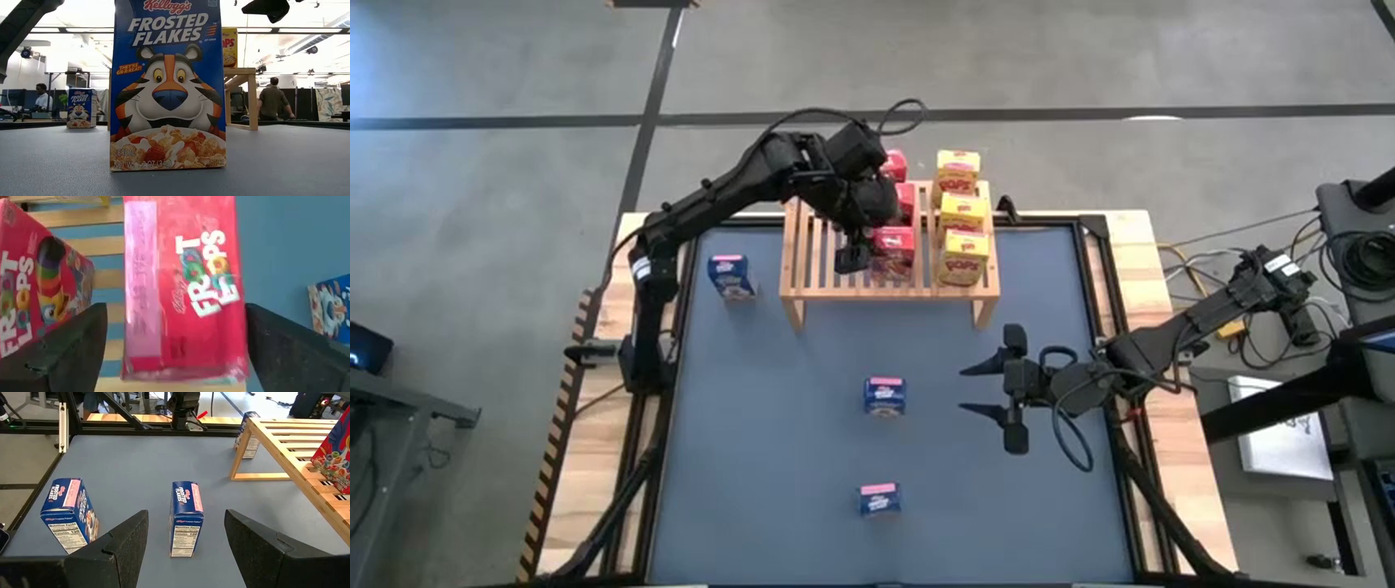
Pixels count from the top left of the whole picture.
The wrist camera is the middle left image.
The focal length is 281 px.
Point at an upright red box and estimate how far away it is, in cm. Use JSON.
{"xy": [187, 290], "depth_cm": 9.4}
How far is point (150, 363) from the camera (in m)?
0.090
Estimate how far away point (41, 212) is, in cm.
23.3
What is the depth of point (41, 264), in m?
0.140
